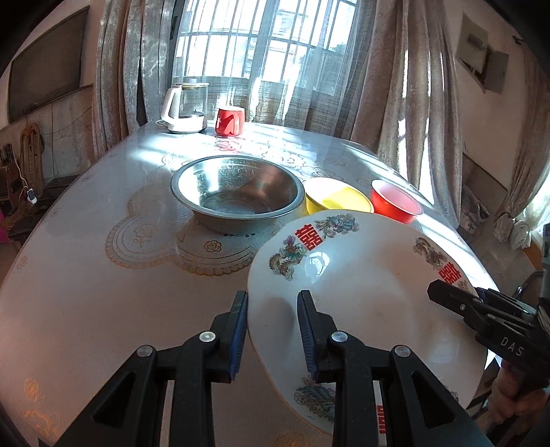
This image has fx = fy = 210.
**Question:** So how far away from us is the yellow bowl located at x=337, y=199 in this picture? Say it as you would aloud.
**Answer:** Thirty-six centimetres.

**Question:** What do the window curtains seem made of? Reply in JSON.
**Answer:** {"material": "fabric"}

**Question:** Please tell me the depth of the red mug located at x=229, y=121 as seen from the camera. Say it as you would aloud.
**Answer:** Fifty-three centimetres.

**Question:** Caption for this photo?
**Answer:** Gripper holding a floral plate over a table

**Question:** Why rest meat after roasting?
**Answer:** Resting lets the meat hold on to more of its juices when it's cut.

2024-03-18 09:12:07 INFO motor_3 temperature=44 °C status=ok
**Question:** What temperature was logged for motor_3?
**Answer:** The logged temperature for motor_3 was 44 °C.

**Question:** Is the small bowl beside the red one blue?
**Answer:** No, it's yellow.

